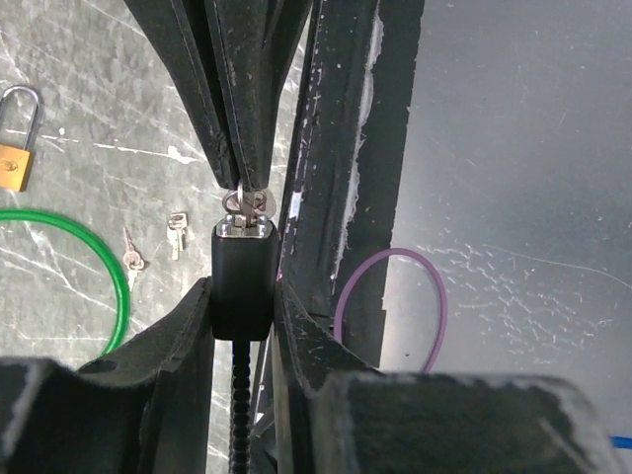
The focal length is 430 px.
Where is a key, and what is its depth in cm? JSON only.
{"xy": [178, 219], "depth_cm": 47.5}
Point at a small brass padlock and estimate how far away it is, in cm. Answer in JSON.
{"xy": [0, 168], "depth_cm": 45.6}
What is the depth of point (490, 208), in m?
0.483
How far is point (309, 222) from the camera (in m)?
0.479
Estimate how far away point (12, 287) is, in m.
0.470
